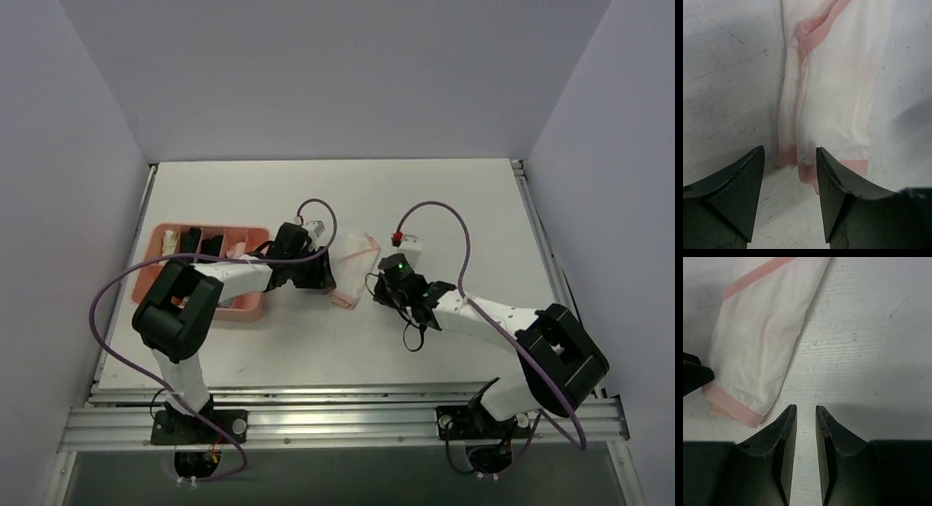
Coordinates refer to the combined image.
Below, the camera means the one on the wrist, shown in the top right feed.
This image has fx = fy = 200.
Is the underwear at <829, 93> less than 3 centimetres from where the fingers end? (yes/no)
No
